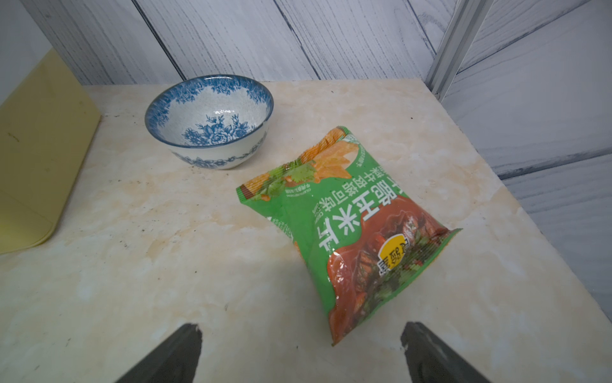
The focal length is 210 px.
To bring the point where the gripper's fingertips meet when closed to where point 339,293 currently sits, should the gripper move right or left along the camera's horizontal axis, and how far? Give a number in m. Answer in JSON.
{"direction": "right", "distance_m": 0.021}

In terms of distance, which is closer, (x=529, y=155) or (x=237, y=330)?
(x=237, y=330)

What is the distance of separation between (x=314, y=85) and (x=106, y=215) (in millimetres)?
314

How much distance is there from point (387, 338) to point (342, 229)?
80 millimetres

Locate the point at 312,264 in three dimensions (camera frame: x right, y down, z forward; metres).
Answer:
(0.007, 0.039, 0.142)

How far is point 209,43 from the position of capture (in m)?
0.321

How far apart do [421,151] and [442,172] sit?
0.036 meters

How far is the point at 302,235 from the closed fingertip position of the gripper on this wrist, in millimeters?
64

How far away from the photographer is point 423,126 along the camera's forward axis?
0.290 m

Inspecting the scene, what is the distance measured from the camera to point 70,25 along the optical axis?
295 mm

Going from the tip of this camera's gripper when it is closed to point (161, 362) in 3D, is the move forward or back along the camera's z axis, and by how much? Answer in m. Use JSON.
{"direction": "back", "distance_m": 0.027}

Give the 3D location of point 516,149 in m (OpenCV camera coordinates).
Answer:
(0.277, -0.064, 0.277)

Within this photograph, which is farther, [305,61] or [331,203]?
[305,61]

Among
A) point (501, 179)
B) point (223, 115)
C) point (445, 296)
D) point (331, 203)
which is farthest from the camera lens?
point (501, 179)

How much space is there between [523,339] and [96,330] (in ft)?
0.975

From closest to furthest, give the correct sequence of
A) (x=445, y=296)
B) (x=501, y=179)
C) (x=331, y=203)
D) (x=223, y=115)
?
(x=331, y=203), (x=445, y=296), (x=223, y=115), (x=501, y=179)

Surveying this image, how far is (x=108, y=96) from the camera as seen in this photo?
314 millimetres

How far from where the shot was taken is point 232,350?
14.1 cm

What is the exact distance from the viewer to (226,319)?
15.2 centimetres

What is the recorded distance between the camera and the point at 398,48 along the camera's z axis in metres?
0.343

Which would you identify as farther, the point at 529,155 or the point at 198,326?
the point at 529,155

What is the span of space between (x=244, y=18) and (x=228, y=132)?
0.176 metres

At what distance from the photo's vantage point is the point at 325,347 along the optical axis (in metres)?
0.143

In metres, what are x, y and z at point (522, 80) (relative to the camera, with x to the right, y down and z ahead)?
(0.273, -0.141, 0.265)

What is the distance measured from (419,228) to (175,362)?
152 millimetres

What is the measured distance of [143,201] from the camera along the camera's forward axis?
20.8cm

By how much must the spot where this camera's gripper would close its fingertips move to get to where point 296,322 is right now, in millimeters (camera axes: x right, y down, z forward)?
(-5, 28, 56)
